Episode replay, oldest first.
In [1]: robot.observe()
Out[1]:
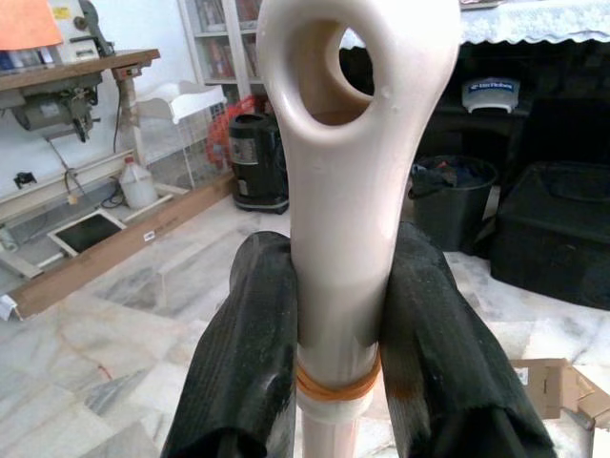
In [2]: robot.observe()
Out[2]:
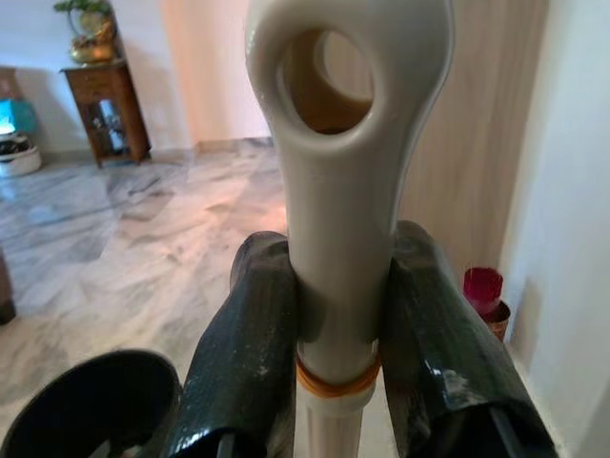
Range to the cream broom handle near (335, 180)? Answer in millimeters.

63 millimeters.

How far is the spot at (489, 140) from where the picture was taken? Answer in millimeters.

865 millimeters.

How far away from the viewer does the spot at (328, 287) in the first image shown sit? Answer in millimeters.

75 millimeters.

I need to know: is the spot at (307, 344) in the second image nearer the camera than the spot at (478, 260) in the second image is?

Yes.

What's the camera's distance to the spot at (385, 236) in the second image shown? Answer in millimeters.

73 millimeters.

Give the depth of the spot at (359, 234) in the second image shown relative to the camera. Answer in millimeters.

69 millimeters.

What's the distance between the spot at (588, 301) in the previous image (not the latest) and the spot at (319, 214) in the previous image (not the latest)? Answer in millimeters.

1267 millimeters.

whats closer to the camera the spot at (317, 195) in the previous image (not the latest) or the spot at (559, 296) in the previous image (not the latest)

The spot at (317, 195) in the previous image (not the latest).

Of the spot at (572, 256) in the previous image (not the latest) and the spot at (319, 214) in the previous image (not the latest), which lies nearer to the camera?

The spot at (319, 214) in the previous image (not the latest).

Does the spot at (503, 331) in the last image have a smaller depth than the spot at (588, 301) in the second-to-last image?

Yes.

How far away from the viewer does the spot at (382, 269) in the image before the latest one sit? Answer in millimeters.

78 millimeters.

